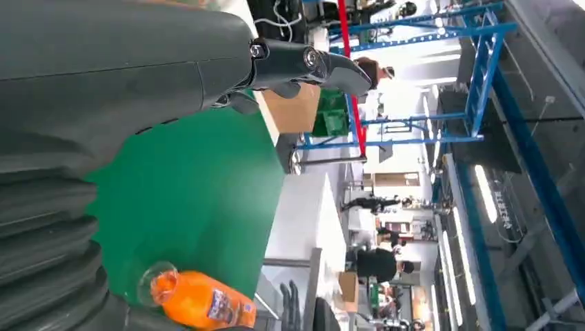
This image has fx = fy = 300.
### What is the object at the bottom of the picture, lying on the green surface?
An orange bottle.

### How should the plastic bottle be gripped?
Gently around its middle, without squeezing hard.

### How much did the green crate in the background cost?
Can't tell from the photo.

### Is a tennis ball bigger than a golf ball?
Yes, a tennis ball is bigger than a golf ball.

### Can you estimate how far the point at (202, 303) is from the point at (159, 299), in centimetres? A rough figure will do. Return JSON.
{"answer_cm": 7}

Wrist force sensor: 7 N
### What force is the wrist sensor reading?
The wrist force sensor reads 7 N.

